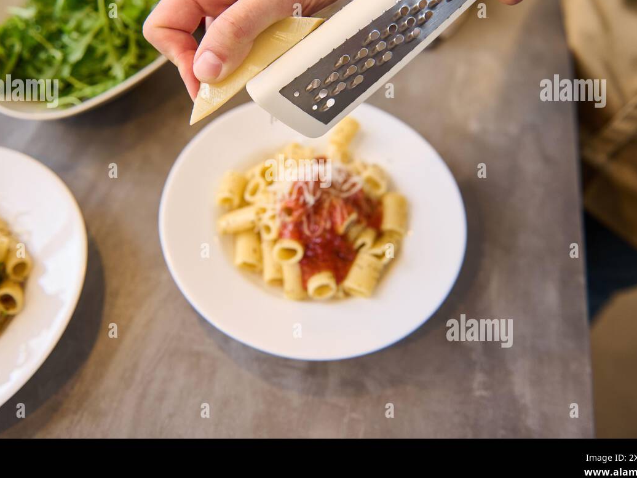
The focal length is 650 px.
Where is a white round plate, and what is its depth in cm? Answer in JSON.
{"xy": [265, 301], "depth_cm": 54.7}
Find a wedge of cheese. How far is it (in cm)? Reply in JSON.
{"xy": [253, 63], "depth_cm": 46.5}
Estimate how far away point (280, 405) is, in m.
0.547
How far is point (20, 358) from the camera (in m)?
0.521
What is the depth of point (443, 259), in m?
0.555
